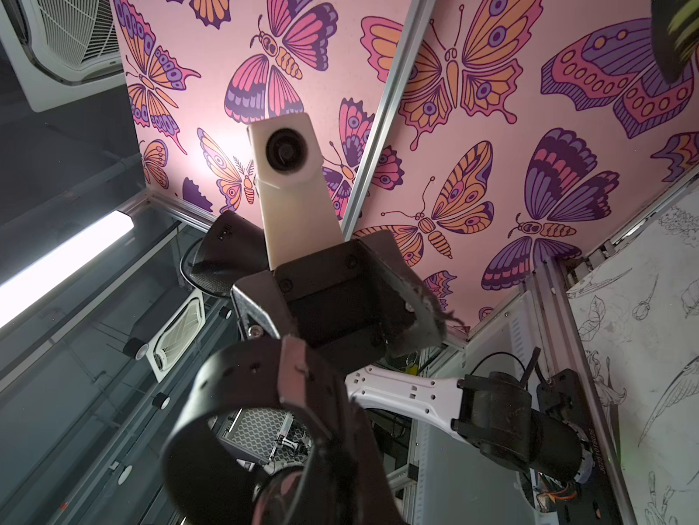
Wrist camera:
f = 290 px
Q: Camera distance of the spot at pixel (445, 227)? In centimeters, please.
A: Looks like 59.6 cm.
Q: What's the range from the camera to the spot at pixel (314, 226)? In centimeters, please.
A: 17.2 cm or so.
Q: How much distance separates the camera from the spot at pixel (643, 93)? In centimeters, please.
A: That's 38.8 cm.
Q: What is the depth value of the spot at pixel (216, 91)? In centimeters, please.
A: The spot at pixel (216, 91) sits about 56.3 cm away.
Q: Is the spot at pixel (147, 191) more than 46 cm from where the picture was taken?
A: Yes.
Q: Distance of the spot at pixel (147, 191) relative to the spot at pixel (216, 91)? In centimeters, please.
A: Around 38.2 cm.
